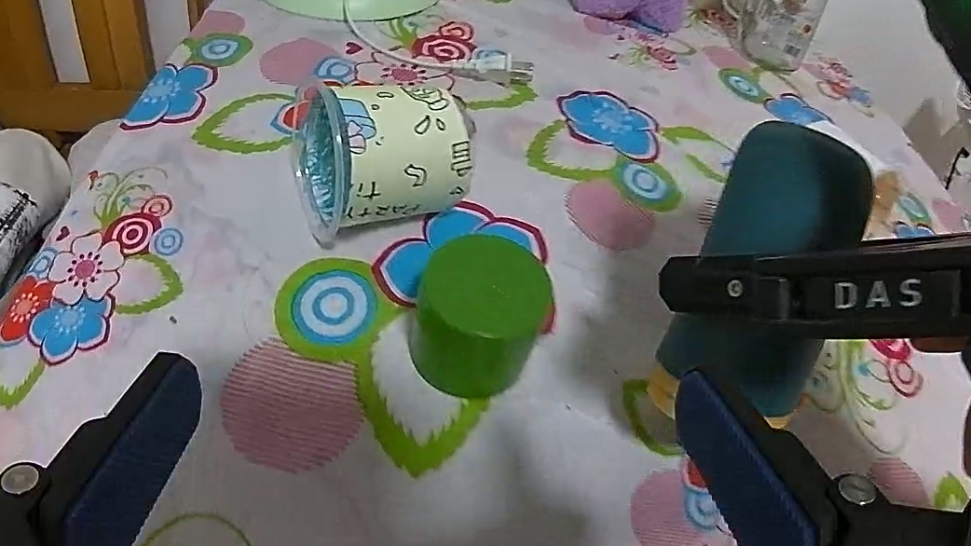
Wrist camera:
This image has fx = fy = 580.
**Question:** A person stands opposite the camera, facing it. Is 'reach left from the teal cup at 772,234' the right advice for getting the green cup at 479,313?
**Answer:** No

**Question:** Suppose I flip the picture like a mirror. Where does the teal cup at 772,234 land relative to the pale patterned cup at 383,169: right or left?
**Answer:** Left

